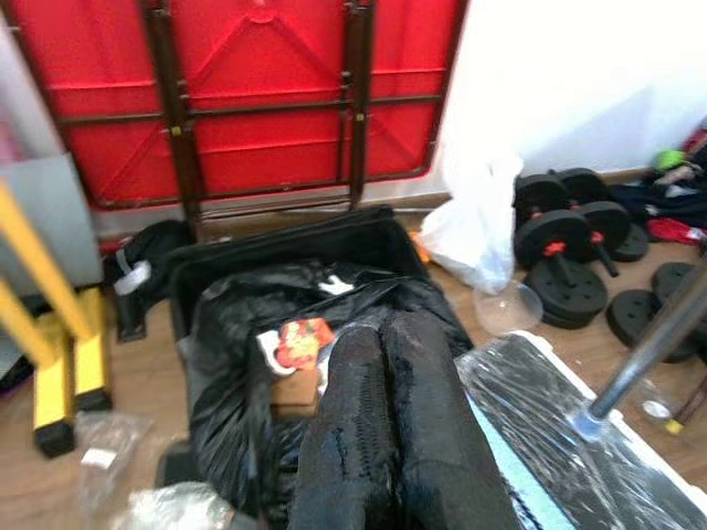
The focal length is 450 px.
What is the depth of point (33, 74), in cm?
78.7
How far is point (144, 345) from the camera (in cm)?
101.7
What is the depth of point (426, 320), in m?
0.10
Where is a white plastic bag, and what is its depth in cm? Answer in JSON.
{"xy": [467, 234], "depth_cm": 116.4}
